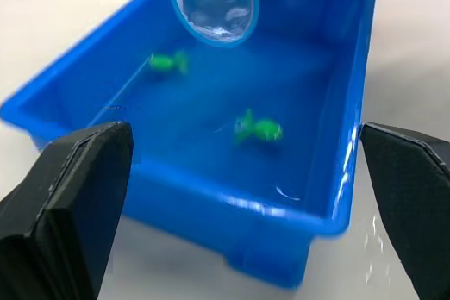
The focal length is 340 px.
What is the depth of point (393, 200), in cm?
8.2
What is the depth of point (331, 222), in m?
0.165
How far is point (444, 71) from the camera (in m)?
0.397
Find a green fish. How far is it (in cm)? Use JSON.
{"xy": [266, 128], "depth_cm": 26.8}
